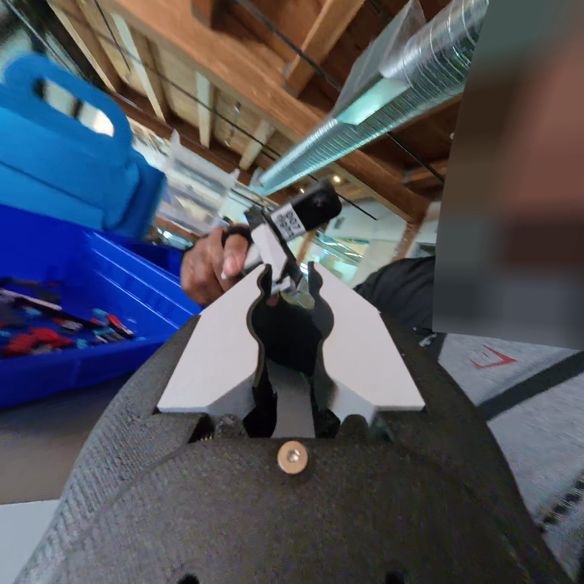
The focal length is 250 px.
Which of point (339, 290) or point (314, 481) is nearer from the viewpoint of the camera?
point (314, 481)

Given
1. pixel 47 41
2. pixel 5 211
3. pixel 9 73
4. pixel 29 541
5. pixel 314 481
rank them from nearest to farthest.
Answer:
pixel 314 481 < pixel 29 541 < pixel 5 211 < pixel 9 73 < pixel 47 41

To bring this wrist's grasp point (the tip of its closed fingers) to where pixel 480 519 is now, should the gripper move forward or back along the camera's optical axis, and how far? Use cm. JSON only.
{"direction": "back", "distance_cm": 11.0}

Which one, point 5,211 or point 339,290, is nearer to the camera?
point 339,290

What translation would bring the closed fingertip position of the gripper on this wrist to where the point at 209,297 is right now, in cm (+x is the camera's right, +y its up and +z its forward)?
(-8.9, -2.1, 10.9)

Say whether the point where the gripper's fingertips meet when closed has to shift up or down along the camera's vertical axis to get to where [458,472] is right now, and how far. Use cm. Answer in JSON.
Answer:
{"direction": "down", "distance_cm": 5.4}

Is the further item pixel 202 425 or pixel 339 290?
pixel 339 290

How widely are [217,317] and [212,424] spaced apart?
3.9cm

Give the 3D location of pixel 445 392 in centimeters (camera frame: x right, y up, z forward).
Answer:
(4.2, -2.7, 6.7)

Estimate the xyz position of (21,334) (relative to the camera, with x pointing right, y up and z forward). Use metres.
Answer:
(-0.276, -0.043, 0.250)

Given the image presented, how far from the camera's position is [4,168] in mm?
413

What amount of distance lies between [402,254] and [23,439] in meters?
5.23

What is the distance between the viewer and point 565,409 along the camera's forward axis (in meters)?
0.22

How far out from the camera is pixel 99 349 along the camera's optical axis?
221 millimetres

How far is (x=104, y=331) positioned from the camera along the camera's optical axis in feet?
1.09

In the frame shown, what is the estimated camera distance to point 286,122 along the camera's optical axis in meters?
3.49

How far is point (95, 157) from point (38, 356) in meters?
0.43

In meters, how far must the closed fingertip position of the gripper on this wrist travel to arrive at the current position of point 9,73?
0.60

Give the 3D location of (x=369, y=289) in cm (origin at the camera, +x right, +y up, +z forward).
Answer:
(14.3, 0.4, 45.1)

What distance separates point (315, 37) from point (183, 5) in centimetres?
174.0

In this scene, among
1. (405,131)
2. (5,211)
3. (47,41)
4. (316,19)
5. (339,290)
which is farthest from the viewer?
(47,41)

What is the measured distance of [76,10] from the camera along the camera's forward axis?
3988 millimetres

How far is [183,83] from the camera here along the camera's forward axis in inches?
188.78

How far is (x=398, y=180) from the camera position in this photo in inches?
168.44

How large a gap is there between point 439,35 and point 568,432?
2022 mm

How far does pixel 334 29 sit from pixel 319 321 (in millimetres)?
3251

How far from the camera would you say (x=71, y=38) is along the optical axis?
15.713ft
